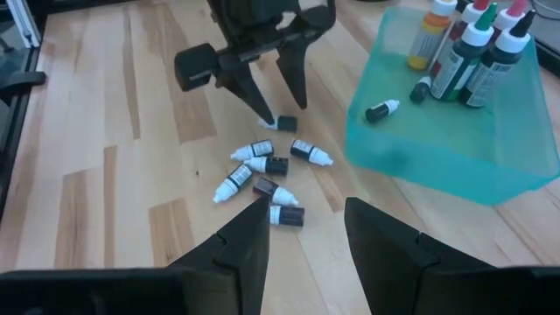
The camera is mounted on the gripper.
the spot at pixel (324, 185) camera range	31 centimetres
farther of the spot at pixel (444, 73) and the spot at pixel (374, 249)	the spot at pixel (444, 73)
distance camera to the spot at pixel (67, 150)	34 centimetres
